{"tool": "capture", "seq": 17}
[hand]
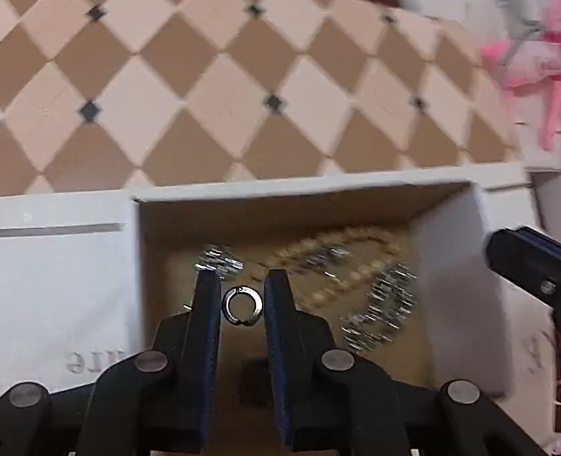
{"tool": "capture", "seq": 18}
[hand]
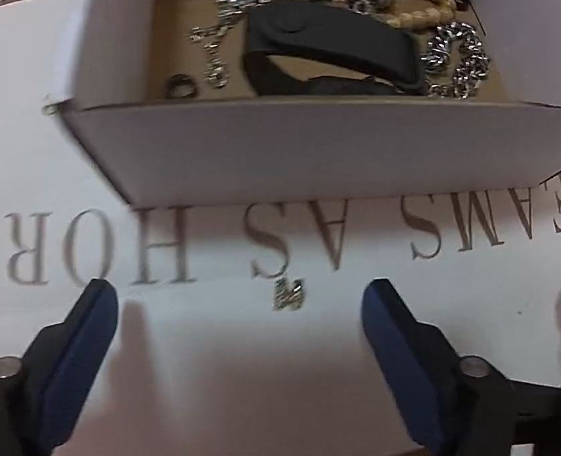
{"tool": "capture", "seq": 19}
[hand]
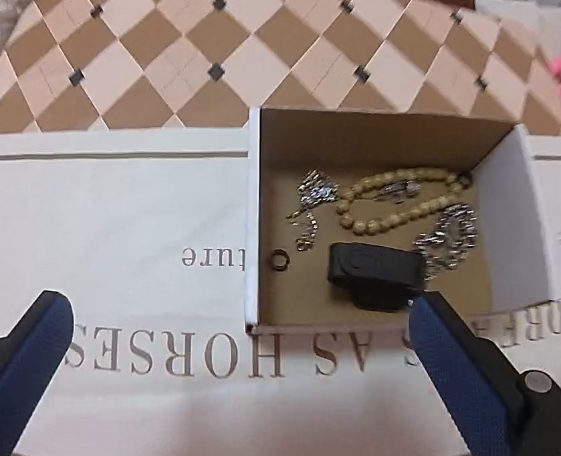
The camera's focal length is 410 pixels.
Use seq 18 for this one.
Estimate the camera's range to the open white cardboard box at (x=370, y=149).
10.8cm, roughly.
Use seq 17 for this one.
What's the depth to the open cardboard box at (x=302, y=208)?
It's roughly 19.6cm from the lens.
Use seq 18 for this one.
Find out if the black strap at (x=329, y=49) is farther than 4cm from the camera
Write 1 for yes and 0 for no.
1
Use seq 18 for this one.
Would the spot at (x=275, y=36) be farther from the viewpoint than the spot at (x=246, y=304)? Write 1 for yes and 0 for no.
0
